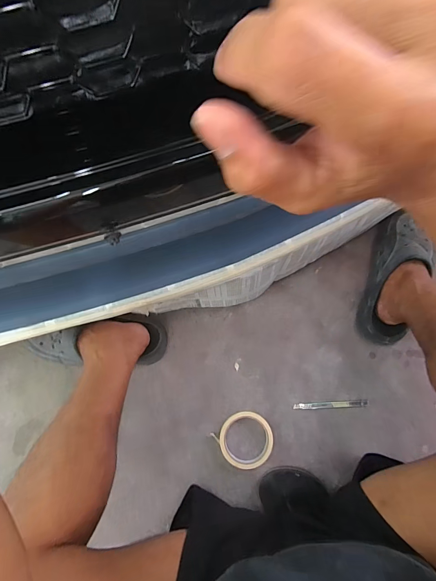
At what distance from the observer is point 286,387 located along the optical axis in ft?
2.109

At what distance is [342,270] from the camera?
2.293ft

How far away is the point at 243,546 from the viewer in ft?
1.360

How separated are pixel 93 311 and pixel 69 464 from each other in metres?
0.207

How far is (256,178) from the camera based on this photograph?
0.119 metres

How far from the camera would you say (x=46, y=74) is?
245 mm

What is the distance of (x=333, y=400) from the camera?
2.081 feet

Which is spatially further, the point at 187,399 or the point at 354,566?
the point at 187,399

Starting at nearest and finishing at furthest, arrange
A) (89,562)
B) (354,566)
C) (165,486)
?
(354,566)
(89,562)
(165,486)

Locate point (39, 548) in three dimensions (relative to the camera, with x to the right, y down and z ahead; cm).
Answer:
(-20.2, 29.2, 36.8)

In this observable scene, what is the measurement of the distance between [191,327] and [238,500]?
330 millimetres

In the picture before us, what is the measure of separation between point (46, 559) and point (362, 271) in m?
0.686

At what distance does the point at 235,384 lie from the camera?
25.41 inches

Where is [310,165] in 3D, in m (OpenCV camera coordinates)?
(0.036, -0.049, 0.127)

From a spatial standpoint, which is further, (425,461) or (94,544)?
(94,544)

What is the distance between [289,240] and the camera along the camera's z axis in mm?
500

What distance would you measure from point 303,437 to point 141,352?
13.57 inches

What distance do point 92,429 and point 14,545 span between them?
0.218m

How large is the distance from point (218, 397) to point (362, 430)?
0.913 feet

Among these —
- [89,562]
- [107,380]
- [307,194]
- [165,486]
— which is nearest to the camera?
[307,194]

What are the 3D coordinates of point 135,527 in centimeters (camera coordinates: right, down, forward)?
(-14.8, 42.6, 58.4)

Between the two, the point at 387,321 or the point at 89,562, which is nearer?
the point at 89,562

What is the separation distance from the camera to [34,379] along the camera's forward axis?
656 mm
